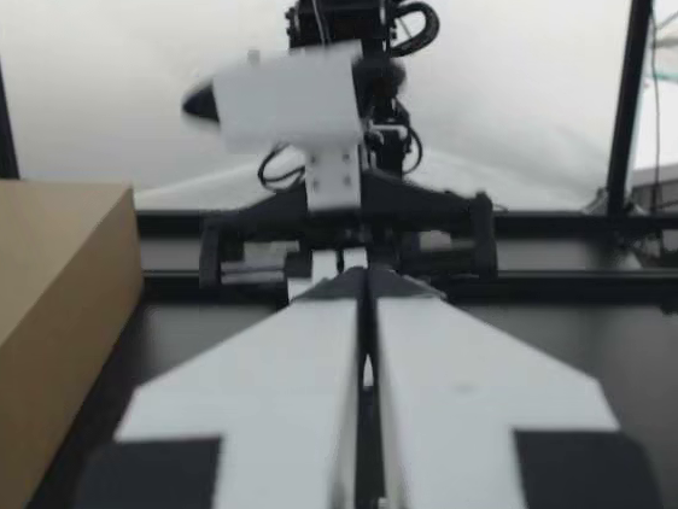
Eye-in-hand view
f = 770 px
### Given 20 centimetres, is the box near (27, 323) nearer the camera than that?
no

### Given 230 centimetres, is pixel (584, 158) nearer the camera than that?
yes

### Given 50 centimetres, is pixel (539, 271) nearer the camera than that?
no

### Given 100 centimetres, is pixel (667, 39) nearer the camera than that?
no

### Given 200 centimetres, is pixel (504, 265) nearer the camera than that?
yes

